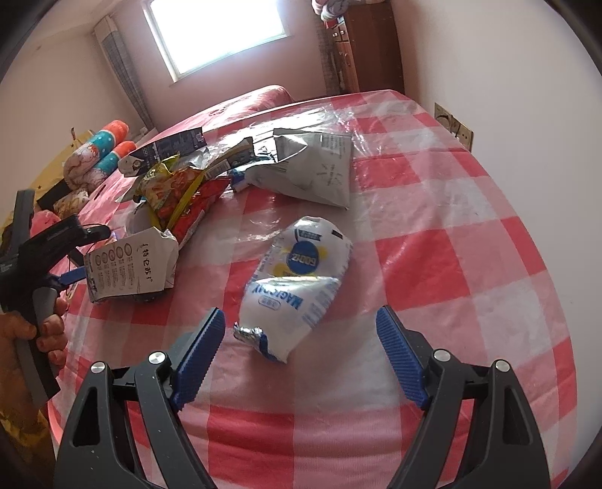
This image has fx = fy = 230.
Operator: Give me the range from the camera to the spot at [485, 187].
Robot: 16.3 centimetres.
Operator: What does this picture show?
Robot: It shows a table with a red and white checked cover, with several snack packets and other packages on it and your open gripper in the foreground.
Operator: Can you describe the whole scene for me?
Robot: Your open gripper, with blue pads on its fingers, is facing a white and blue packet lying on a red and white checked cloth. More packages are piled toward the left and back, and at the left edge a person's hand is holding a black gripper-like tool. Behind them are a bright window with a curtain, a dark wooden cabinet and a pale wall with electrical sockets on the right.
